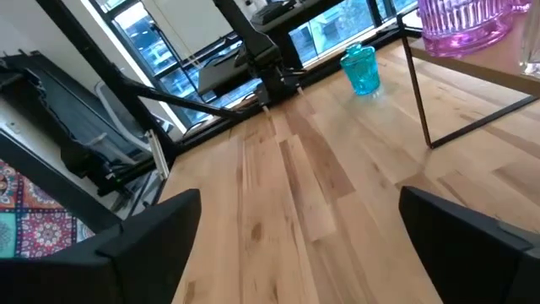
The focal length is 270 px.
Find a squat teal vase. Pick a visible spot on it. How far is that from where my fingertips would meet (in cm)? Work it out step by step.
Where the fingertips would meet: at (302, 199), depth ~ 10.9 cm
Squat teal vase: at (359, 60), depth ~ 53.9 cm
Forward = object depth - fingertip depth = 53.9 - 10.9 = 43.0 cm
Right of the fingertips ~ 15.4 cm
Down from the fingertips ~ -20.0 cm
Total distance = sqrt(forward**2 + right**2 + down**2) = sqrt(43.0**2 + 15.4**2 + (-20.0)**2) = 49.9 cm
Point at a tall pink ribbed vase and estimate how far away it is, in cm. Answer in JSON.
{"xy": [466, 24], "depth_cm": 21.7}
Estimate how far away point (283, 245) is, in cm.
35.7
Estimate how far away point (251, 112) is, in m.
0.79
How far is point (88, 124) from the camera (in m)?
2.86
